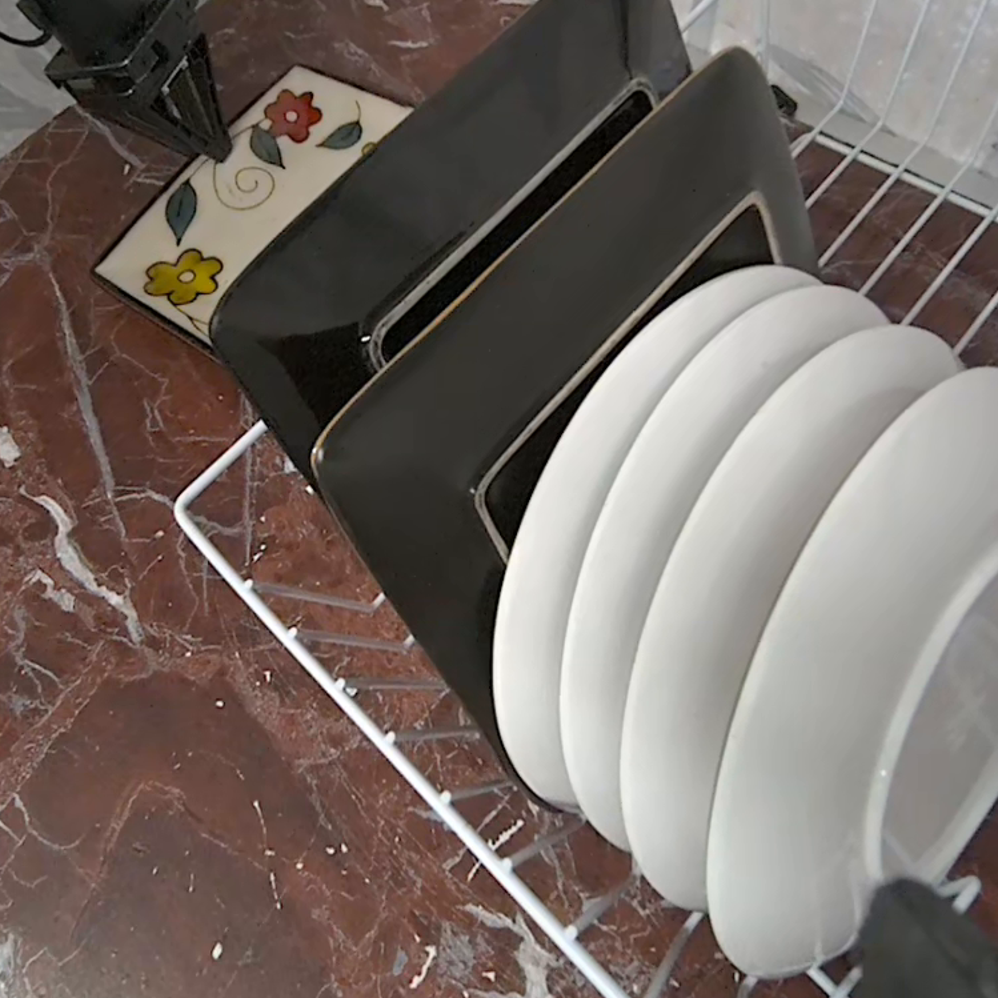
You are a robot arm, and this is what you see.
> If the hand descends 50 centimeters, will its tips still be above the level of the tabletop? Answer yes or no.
no
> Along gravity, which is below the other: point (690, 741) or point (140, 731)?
Point (140, 731) is lower.
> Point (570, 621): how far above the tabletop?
Its height is 15.8 centimeters.
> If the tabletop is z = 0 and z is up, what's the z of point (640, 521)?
It's 17.6 centimeters up.
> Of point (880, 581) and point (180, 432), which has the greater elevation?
Point (880, 581) is higher.
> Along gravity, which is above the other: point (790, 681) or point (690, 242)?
It's point (690, 242).
